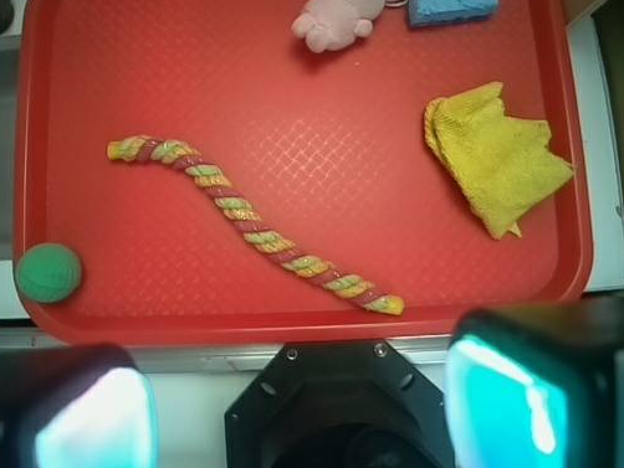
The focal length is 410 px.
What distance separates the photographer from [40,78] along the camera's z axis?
0.29 meters

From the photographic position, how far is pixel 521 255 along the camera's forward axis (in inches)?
11.82

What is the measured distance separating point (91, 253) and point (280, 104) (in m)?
0.17

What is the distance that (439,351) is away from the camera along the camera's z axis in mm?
292

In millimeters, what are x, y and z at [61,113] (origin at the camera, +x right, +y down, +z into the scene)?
(-186, -90, 291)

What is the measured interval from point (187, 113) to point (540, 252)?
0.28 meters

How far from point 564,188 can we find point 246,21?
0.27 metres

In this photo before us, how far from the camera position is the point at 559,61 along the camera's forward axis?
11.61 inches

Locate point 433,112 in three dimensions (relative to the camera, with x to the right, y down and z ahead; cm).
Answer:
(8.9, -8.9, 29.7)

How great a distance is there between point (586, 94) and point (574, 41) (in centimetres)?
4.6

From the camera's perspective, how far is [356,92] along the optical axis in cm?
30.3

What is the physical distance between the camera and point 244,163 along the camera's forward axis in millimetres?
296

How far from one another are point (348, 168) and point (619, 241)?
0.716 feet

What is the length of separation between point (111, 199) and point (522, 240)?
0.30 meters

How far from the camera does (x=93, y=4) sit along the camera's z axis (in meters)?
0.30

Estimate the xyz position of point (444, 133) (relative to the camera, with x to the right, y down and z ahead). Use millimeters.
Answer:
(94, -71, 290)

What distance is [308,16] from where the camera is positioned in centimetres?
27.8

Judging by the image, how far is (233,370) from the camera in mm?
286
